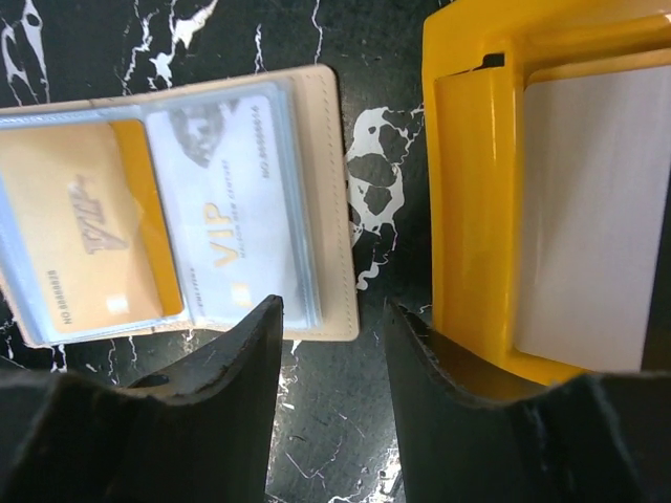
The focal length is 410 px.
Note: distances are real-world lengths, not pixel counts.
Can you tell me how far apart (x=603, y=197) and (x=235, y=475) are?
12.6cm

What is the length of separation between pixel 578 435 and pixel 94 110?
0.596 feet

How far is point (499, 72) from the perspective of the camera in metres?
0.087

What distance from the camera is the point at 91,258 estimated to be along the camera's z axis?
0.167m

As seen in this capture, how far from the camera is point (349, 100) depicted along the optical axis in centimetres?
14.1

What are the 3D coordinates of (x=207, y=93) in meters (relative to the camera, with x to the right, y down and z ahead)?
(-0.049, -0.059, 0.150)

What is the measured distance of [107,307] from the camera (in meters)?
0.175

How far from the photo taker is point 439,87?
0.094m

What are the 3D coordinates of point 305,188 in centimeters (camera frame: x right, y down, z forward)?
(-1.2, -2.5, 15.0)

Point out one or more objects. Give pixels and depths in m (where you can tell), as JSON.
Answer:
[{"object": "small orange tray", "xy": [472, 210]}, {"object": "holder", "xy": [336, 210], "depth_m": 0.152}, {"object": "white card", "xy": [592, 210], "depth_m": 0.126}]

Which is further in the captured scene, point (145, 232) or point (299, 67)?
point (145, 232)

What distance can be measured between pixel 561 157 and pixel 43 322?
20.9 cm

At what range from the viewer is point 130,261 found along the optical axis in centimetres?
17.0

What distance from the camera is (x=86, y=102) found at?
16.4cm

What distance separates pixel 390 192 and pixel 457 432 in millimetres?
99

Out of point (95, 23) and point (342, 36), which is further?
point (95, 23)

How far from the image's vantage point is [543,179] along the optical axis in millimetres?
126

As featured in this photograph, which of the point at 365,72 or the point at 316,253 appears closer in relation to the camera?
the point at 365,72
